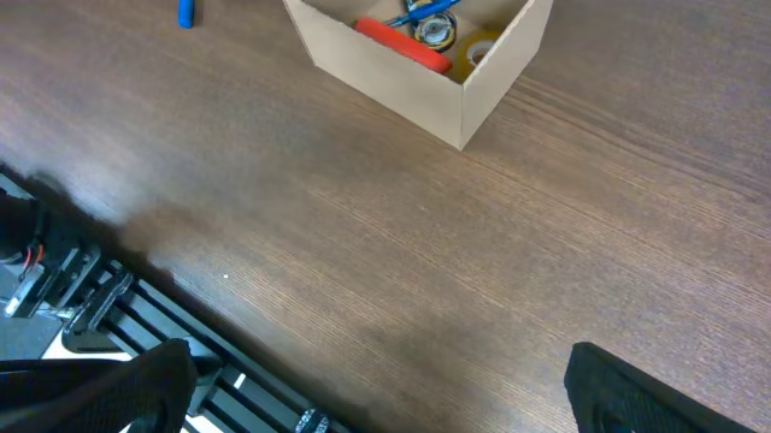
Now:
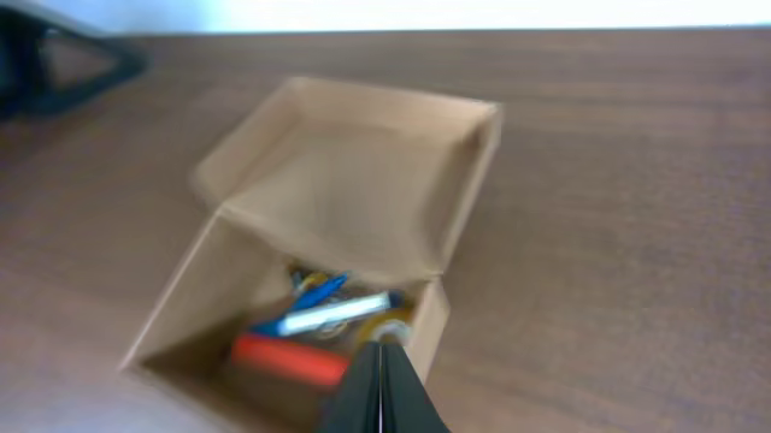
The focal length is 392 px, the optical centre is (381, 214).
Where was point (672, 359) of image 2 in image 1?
[717, 113]
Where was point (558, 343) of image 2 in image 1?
[624, 88]
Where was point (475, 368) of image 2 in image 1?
[547, 94]
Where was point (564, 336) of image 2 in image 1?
[631, 84]
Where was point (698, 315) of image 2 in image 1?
[753, 88]
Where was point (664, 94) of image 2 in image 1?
out of view
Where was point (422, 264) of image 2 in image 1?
out of view
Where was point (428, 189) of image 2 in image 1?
out of view
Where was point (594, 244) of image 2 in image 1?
[683, 23]
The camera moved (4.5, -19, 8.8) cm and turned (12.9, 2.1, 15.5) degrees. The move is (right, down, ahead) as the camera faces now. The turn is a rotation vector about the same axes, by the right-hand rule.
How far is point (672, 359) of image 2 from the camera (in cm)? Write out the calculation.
Same point in image 1: (717, 113)
Lens distortion: small
Without the rotation = (717, 113) rotated by (-12.9, -2.1, -15.5) degrees = (652, 127)
Parallax in y = 127 - 359 = -232 px
Pixels from centre = 127 - 214 = -87 px
Depth = (focal length · move down - pixels from centre · move ahead) / parallax = (392 · (-19) - (-87) · 8.8) / (-232) = (-7448 - (-765.6)) / (-232) = -6682.4 / (-232) = 28.8 cm
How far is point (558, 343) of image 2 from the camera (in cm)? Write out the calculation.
Same point in image 1: (624, 88)
Lens distortion: small
Without the rotation = (624, 88) rotated by (-12.9, -2.1, -15.5) degrees = (563, 128)
Parallax in y = 128 - 343 = -215 px
Pixels from centre = 128 - 214 = -86 px
Depth = (focal length · move down - pixels from centre · move ahead) / parallax = (392 · (-19) - (-86) · 8.8) / (-215) = (-7448 - (-756.8)) / (-215) = -6691.2 / (-215) = 31.1 cm
